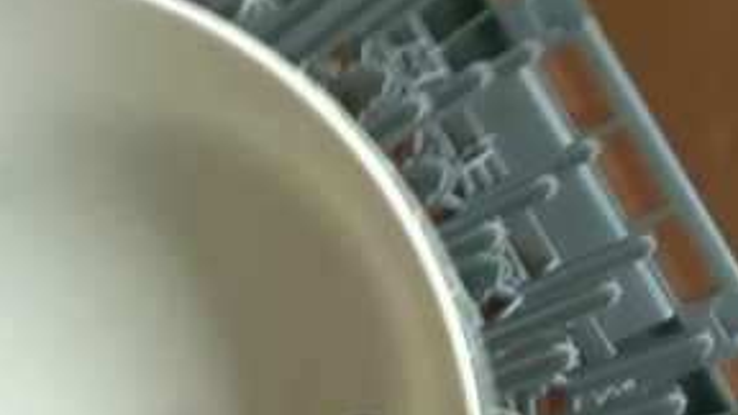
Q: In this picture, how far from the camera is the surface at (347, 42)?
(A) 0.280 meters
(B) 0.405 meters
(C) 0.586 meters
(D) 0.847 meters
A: B
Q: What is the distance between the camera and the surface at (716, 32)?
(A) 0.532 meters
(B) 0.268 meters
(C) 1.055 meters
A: A
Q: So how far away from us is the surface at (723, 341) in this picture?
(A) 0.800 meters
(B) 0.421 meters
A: B
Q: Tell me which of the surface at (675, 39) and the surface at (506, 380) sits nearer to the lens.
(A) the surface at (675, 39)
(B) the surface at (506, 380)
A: B
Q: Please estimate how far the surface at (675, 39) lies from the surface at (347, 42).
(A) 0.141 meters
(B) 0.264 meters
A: B
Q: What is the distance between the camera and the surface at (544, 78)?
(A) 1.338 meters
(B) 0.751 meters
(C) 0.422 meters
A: C
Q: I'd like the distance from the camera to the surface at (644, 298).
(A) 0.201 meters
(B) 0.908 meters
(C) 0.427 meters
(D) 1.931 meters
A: C
